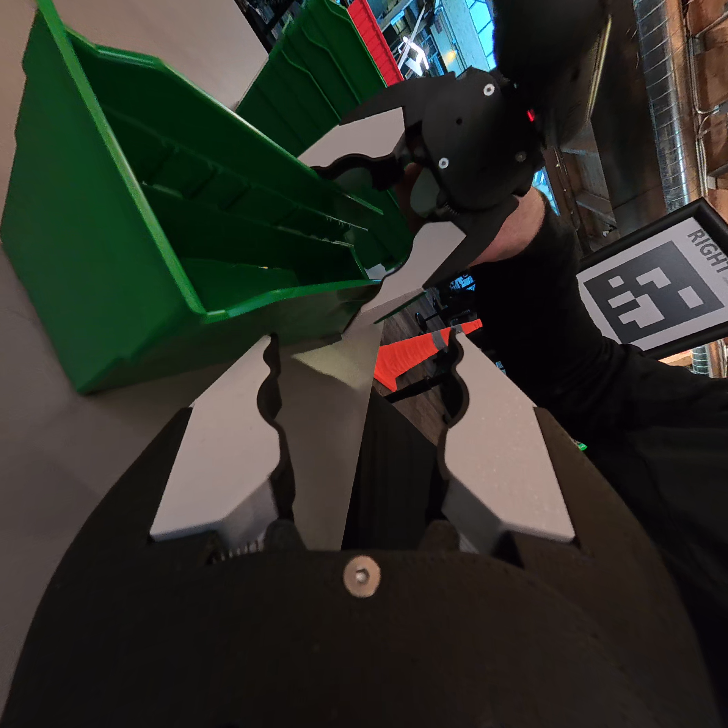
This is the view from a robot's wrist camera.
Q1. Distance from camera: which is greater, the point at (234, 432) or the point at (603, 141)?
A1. point at (603, 141)

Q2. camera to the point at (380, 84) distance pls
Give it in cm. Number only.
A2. 32.3

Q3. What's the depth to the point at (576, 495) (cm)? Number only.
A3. 6.5

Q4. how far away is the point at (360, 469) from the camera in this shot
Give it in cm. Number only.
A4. 30.9

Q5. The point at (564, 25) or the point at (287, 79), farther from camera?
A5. point at (287, 79)

